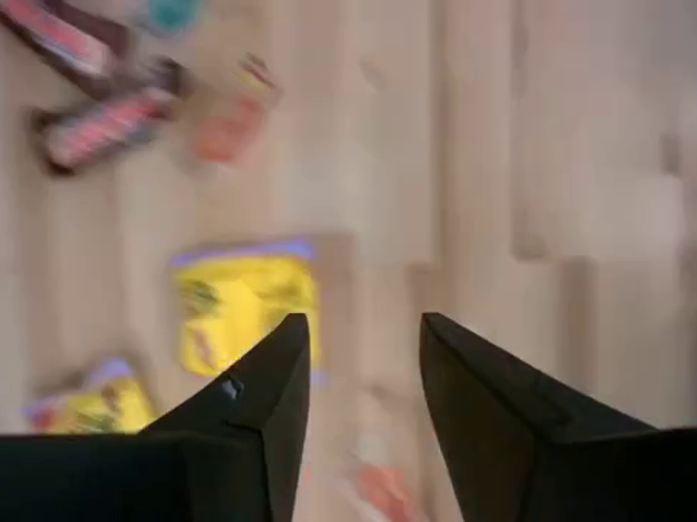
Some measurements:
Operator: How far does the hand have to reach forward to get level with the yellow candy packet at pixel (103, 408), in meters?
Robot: around 0.12 m
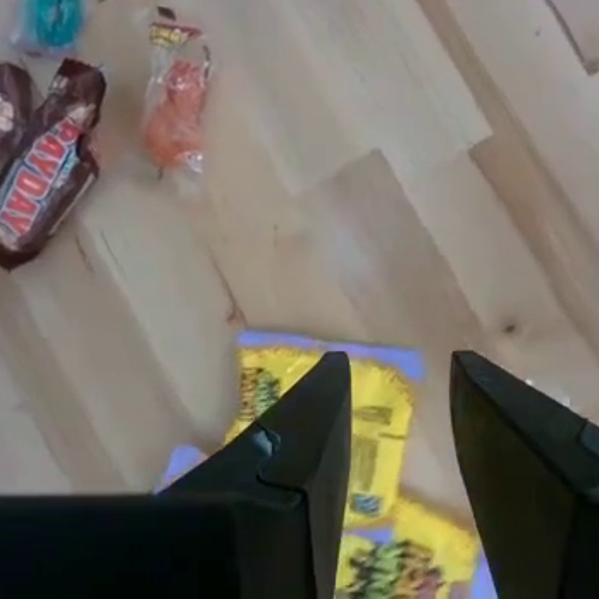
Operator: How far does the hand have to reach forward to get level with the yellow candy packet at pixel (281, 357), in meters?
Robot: around 0.11 m
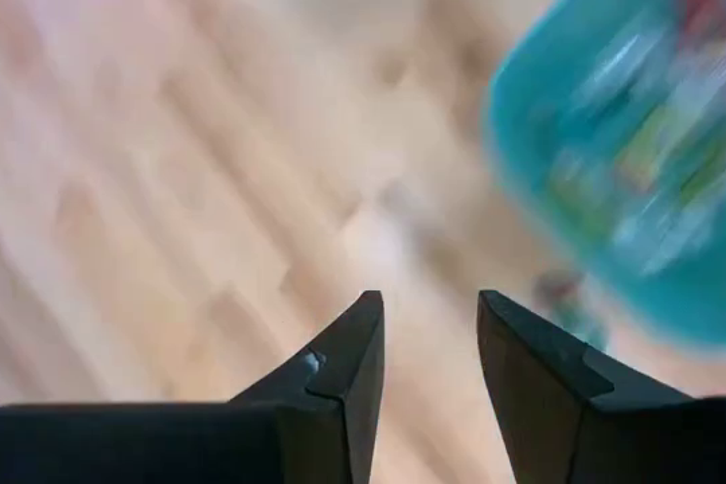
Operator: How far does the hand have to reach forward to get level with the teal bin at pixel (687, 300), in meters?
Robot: around 0.09 m
